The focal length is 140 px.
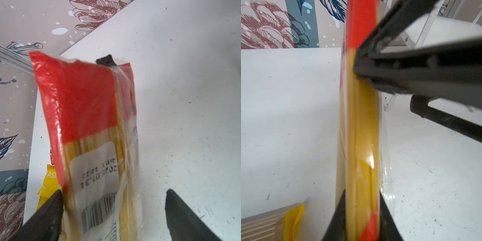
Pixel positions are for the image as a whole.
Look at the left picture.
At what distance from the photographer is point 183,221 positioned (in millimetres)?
72

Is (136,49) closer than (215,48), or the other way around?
(215,48)

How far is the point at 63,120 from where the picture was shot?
8.1 centimetres

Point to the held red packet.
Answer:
[82,104]

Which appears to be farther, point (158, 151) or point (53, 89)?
point (158, 151)

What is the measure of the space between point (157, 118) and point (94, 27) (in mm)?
421

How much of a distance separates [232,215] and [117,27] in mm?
470

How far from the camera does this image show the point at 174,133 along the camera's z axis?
268 mm

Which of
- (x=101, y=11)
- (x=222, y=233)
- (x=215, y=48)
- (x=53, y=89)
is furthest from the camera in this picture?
(x=101, y=11)

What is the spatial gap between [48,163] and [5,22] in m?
0.497

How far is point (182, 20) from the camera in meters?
0.297

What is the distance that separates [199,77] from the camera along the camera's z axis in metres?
0.260

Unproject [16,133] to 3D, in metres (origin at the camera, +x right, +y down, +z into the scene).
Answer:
(-0.462, 0.055, 0.585)

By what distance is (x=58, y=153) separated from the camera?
8.2 cm

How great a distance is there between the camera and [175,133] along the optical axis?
267 mm

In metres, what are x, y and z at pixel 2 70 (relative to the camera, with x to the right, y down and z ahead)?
(-0.520, -0.207, 0.573)

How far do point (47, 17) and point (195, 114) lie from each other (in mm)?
549

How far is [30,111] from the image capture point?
0.645 metres
